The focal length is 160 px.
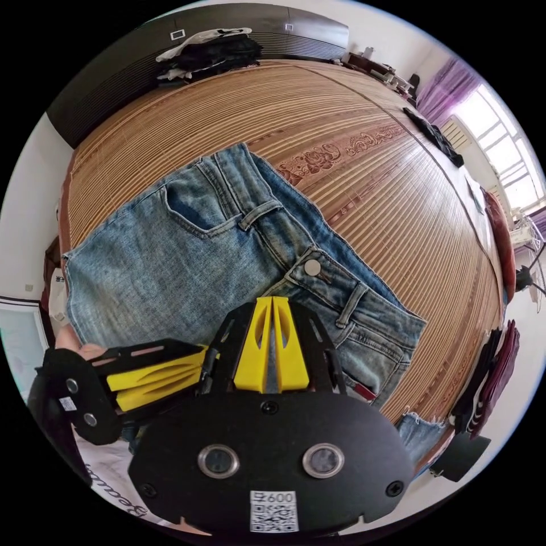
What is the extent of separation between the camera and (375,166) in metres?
0.351

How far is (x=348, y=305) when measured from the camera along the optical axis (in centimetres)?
27.1

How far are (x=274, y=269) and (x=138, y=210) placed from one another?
0.336 metres

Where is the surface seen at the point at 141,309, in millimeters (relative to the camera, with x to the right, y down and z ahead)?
(-259, 59, 260)

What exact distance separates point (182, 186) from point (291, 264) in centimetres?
28.3

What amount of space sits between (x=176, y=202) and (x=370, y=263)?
1.426 ft

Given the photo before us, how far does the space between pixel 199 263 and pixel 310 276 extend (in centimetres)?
19.9

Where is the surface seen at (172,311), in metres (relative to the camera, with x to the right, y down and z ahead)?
(-0.182, 0.059, 0.264)

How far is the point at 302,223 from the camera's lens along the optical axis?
292 millimetres

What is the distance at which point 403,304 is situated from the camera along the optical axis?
1.008ft

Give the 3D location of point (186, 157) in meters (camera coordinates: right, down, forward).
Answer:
(-0.214, -0.314, 0.309)

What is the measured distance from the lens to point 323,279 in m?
0.275

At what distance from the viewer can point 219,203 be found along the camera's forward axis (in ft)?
0.947

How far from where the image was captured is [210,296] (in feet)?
0.882

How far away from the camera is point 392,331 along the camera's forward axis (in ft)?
0.926

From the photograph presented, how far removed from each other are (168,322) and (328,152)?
0.562m

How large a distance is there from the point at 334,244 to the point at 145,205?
41.7 cm

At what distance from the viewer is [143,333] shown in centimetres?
25.6
